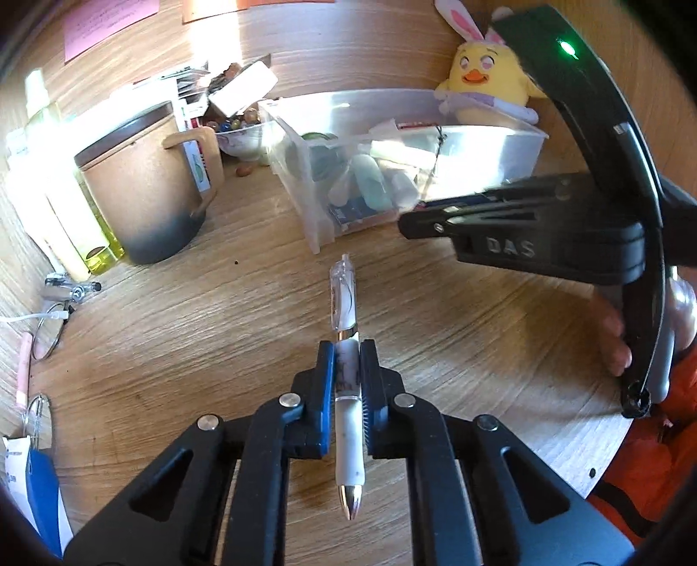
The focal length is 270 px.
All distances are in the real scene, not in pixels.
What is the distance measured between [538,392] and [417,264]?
0.112 meters

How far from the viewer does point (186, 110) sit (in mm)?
185

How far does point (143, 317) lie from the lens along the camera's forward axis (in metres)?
0.147

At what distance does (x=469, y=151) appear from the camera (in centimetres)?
17.1

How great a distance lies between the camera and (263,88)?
0.762 feet

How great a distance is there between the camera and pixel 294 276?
0.550 feet

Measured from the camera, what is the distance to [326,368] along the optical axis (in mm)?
94

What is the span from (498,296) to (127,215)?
25.9 cm

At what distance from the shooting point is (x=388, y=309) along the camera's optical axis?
0.491 feet

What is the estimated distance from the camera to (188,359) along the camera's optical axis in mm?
129

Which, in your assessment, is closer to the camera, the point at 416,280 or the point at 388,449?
the point at 388,449

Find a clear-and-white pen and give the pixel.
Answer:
(345, 331)

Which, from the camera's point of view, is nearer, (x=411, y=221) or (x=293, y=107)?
(x=411, y=221)

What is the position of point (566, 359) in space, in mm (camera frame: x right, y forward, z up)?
(134, 119, -48)

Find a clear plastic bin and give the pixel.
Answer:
[518, 144]

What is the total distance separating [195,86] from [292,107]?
106 millimetres

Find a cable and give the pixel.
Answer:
(48, 315)

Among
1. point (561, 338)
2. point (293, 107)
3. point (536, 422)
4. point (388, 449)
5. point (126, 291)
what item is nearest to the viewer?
point (388, 449)

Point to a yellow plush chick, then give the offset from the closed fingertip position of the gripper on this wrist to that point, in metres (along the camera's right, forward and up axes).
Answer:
[487, 79], offset (0.211, 0.145, 0.341)

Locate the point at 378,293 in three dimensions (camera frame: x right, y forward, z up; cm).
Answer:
(1.8, 15.8, -0.7)

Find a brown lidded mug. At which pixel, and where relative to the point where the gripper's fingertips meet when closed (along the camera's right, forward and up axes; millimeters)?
(143, 183), offset (-137, 1, 101)

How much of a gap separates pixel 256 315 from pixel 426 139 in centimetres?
15.1
